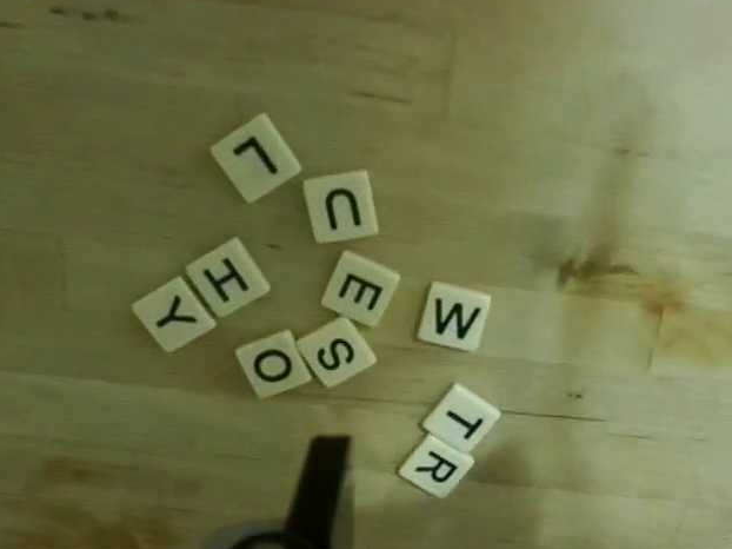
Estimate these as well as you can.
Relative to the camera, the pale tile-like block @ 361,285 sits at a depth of 10.1 in.
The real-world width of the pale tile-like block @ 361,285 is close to 0.7 in.
